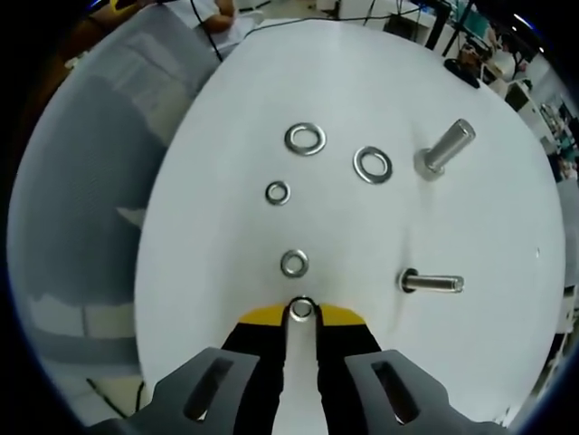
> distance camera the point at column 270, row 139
16 cm
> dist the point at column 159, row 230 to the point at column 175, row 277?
4 cm
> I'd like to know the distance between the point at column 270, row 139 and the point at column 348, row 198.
8 cm
